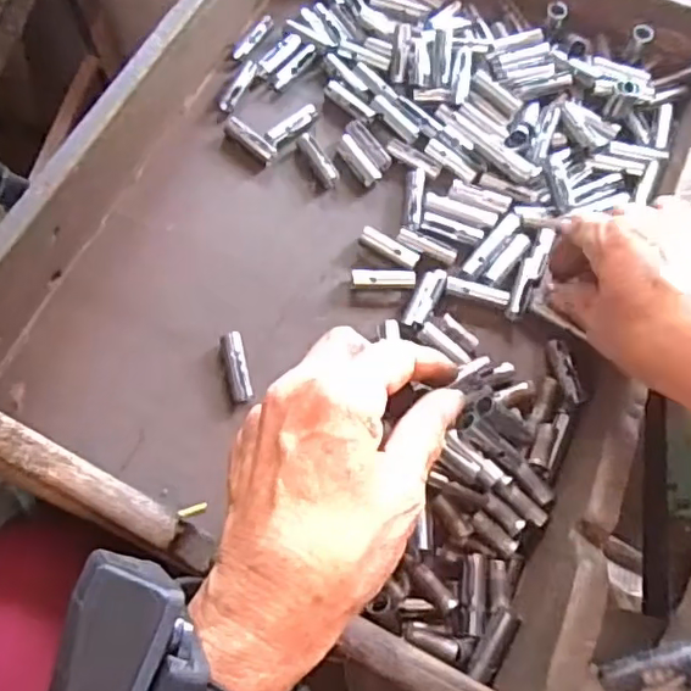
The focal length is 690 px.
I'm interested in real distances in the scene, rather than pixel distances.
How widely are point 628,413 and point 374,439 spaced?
151 millimetres

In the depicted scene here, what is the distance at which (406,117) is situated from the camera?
0.448 m

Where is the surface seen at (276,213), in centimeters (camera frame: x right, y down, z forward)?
(-4.3, -8.2, 42.2)

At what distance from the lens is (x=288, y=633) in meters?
0.233

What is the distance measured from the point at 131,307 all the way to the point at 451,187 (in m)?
0.210

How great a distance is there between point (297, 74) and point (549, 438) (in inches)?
11.02

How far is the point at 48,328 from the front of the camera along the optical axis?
1.240ft

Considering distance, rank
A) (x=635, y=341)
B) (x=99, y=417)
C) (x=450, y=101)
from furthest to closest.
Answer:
(x=450, y=101) → (x=99, y=417) → (x=635, y=341)

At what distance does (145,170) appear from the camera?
1.369ft

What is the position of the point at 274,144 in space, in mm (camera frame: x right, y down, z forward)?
(-45, -128, 431)

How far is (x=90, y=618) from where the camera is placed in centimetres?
21.0

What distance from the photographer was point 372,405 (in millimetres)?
270

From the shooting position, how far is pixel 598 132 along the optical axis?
17.69 inches

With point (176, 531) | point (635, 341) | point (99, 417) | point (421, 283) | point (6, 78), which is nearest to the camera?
point (176, 531)

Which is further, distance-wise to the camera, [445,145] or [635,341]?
[445,145]

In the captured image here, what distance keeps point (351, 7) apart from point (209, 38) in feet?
0.364

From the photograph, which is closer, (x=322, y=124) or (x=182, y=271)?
(x=182, y=271)

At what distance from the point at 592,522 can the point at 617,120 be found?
10.88 inches

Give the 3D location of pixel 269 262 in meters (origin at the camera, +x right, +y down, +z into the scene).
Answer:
(-0.046, -0.050, 0.413)

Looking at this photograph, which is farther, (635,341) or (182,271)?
(182,271)

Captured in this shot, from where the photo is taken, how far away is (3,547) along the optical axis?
1.078ft

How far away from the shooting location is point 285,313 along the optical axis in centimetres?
40.5

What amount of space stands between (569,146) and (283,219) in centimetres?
19.0
